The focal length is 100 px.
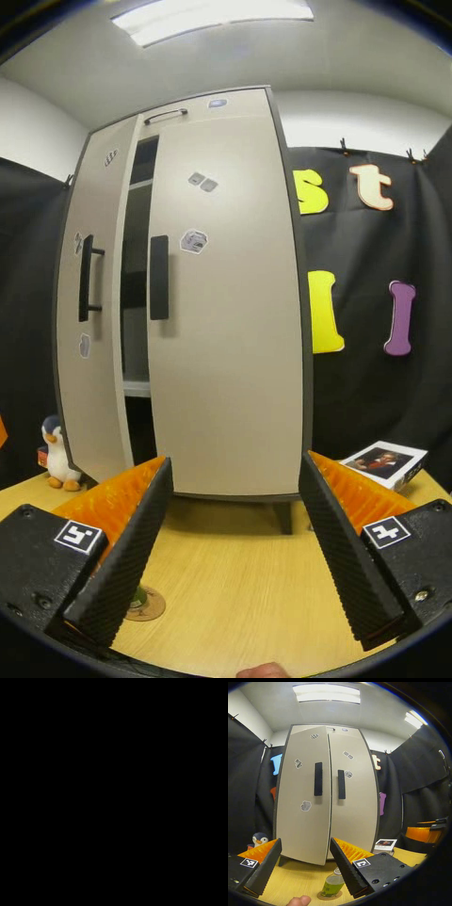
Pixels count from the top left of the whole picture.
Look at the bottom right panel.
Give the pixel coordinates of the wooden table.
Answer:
(298, 881)

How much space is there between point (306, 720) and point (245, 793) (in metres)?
2.145

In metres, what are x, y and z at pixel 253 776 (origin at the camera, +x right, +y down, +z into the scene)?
(-0.959, -0.252, 0.826)

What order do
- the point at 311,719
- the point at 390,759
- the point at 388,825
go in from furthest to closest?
the point at 311,719 → the point at 390,759 → the point at 388,825

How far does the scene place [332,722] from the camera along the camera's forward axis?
5.674 ft

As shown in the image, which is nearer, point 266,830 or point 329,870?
point 329,870

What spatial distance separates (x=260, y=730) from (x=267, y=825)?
2.153m

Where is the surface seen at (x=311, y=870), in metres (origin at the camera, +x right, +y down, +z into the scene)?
(-0.105, 0.458, 0.369)

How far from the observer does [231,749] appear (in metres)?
0.450

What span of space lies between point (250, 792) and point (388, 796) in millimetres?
1637

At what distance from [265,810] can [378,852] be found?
1.173 m

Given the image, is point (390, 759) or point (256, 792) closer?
point (256, 792)

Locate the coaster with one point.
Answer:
(329, 897)

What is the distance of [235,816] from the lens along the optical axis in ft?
1.687

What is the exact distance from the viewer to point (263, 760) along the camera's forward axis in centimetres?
99.0

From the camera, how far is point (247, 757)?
70.2cm

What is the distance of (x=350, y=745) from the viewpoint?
1.744 feet

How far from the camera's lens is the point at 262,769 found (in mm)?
945

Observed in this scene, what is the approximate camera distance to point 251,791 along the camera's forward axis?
0.779 meters

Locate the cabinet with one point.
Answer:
(326, 794)
